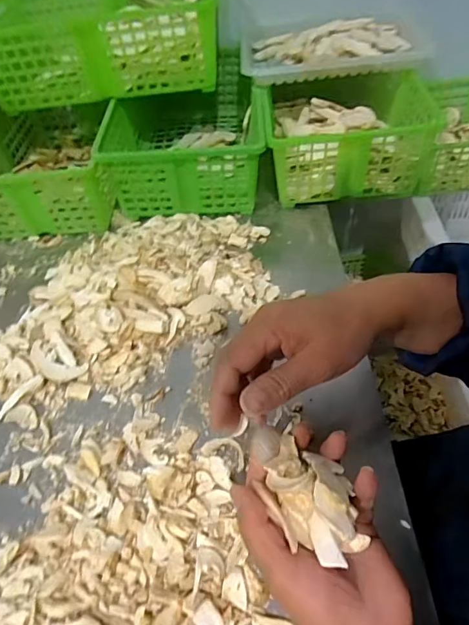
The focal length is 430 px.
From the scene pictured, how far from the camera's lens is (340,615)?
0.243m

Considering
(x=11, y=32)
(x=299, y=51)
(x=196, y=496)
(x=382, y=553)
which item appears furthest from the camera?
(x=299, y=51)

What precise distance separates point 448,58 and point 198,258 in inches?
24.11

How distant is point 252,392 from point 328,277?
0.301m

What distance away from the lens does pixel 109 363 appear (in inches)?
17.50

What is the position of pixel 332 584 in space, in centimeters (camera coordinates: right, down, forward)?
(5.9, 16.5, 25.1)

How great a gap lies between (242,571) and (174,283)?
0.285m

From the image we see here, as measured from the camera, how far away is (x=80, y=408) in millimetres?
422

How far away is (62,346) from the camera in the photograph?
448 millimetres

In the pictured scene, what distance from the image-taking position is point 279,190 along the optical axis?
59.1 cm

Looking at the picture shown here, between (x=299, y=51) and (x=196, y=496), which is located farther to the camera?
(x=299, y=51)

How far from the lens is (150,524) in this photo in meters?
0.332

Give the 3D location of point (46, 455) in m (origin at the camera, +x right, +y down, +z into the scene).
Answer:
(-0.173, 0.132, 0.387)

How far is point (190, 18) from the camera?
55.2 centimetres

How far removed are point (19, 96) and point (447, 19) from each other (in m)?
0.661

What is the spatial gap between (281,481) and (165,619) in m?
0.124

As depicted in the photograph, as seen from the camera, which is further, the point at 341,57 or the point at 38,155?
the point at 38,155

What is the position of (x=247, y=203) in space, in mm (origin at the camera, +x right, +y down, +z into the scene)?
(17, -149, 596)

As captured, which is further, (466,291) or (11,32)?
(11,32)

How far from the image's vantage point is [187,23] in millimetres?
555

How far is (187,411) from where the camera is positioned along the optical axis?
1.325 ft

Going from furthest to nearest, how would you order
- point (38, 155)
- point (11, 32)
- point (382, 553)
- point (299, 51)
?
point (38, 155) > point (299, 51) > point (11, 32) > point (382, 553)

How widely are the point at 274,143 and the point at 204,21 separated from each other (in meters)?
0.202
